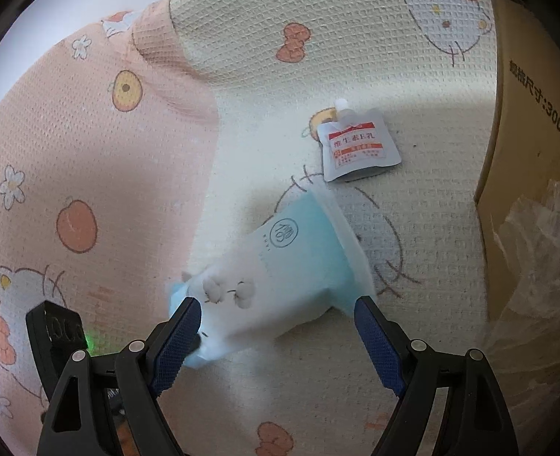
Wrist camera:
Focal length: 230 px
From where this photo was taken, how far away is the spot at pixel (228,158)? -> I'd estimate 11.6 inches.
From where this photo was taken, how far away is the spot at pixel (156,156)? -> I'd estimate 11.0 inches.
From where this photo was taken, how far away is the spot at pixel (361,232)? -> I'd estimate 6.6 inches.
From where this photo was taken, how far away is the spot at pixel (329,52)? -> I'd estimate 7.9 inches.
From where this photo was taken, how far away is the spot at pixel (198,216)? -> I'd estimate 11.1 inches.
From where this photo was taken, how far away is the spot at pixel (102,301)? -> I'd estimate 8.4 inches.
